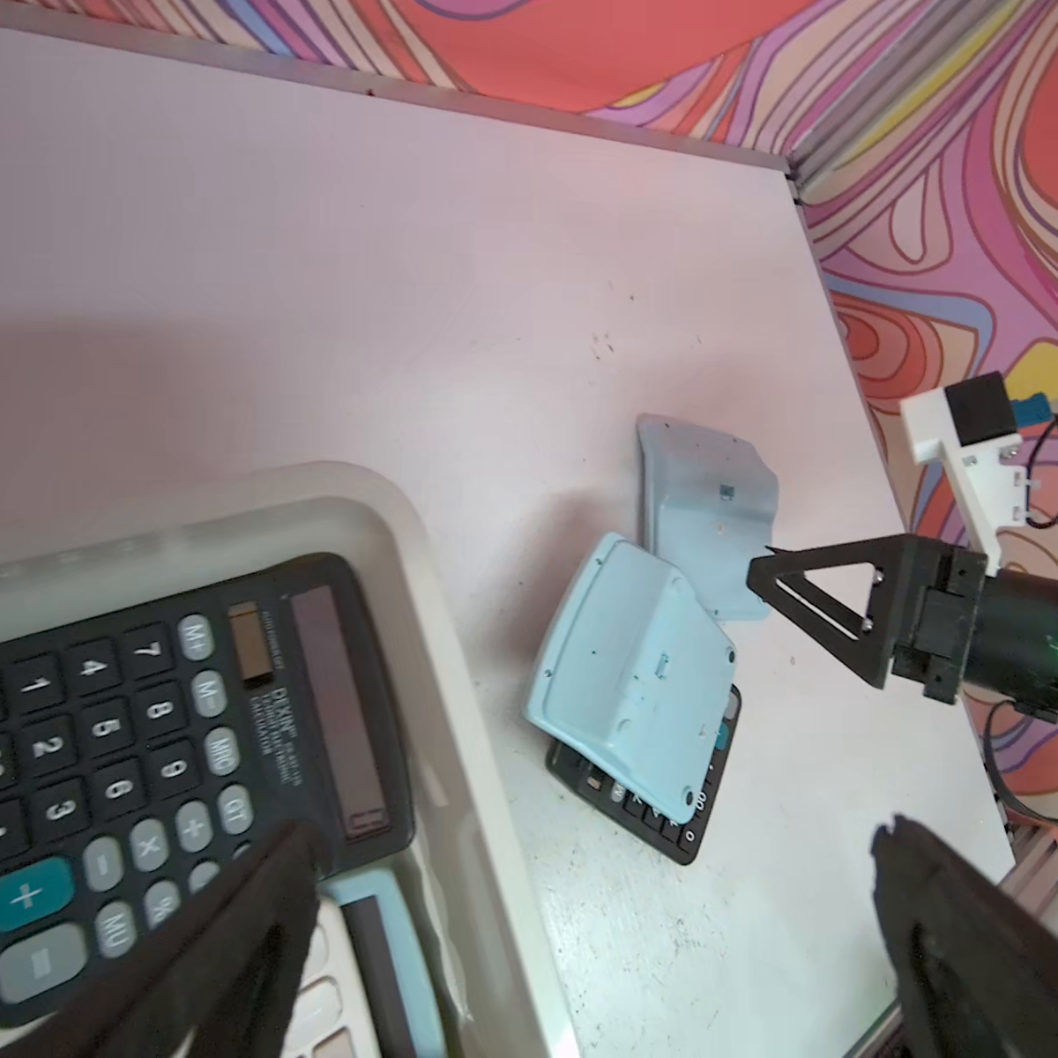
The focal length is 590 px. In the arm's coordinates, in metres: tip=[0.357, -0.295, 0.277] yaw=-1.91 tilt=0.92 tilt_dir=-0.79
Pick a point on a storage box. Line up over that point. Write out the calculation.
Storage box: at (293, 499)
Where the gripper would land: (375, 783)
Gap right in the image ≈ -0.048 m
Gap up in the image ≈ 0.086 m
Image right, in the arm's axes = (cos(yaw), sin(yaw)) = (cos(-1.91), sin(-1.91)) = (-0.333, -0.943)
Image up, in the arm's axes = (-sin(yaw), cos(yaw)) = (0.943, -0.333)
Move = gap right × image right + gap up × image up = -0.048 × (-0.333, -0.943) + 0.086 × (0.943, -0.333) = (0.097, 0.017) m
Target = tip + move = (0.357, -0.295) + (0.097, 0.017) = (0.454, -0.278) m
Length of the move = √(0.097² + 0.017²) = 0.098 m
Lined up before moving (within 0.02 m)? 0.098 ≥ 0.02, so no
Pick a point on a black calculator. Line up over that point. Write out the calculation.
Black calculator: at (110, 761)
Where the gripper would land: (375, 783)
Gap right in the image ≈ -0.092 m
Gap up in the image ≈ 0.009 m
Image right, in the arm's axes = (cos(yaw), sin(yaw)) = (cos(-1.91), sin(-1.91)) = (-0.333, -0.943)
Image up, in the arm's axes = (-sin(yaw), cos(yaw)) = (0.943, -0.333)
Move = gap right × image right + gap up × image up = -0.092 × (-0.333, -0.943) + 0.009 × (0.943, -0.333) = (0.039, 0.084) m
Target = tip + move = (0.357, -0.295) + (0.039, 0.084) = (0.396, -0.211) m
Length of the move = √(0.039² + 0.084²) = 0.093 m
Lined up before moving (within 0.02 m)? 0.093 ≥ 0.02, so no
